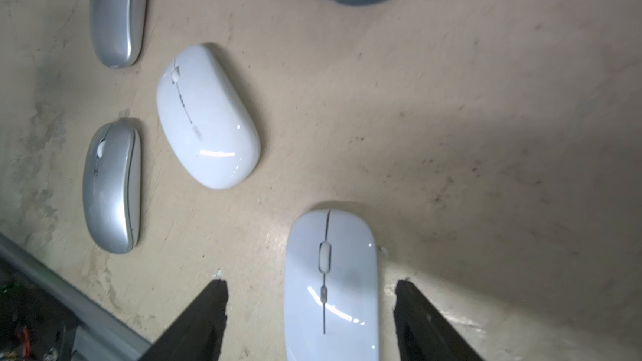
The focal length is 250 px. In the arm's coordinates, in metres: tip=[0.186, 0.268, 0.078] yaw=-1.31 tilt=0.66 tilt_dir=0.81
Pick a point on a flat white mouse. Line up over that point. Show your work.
Flat white mouse: pixel (330, 293)
Where the gripper would land: (345, 258)
Gap right in the picture ≈ -0.008 m
Gap up in the picture ≈ -0.018 m
Picture right, in the arm's axes = (cos(yaw), sin(yaw)) = (cos(-1.31), sin(-1.31)) = (0.258, -0.966)
Picture up, in the arm's axes = (-sin(yaw), cos(yaw)) = (0.966, 0.258)
Move = gap right × picture right + gap up × picture up = -0.008 × (0.258, -0.966) + (-0.018) × (0.966, 0.258) = (-0.019, 0.003) m
New position = tip + move = (0.186, 0.268) + (-0.019, 0.003) = (0.167, 0.271) m
Distance to move = √((-0.019)² + 0.003²) = 0.019 m
Already lined up (within 0.02 m)? 0.019 < 0.02, so yes
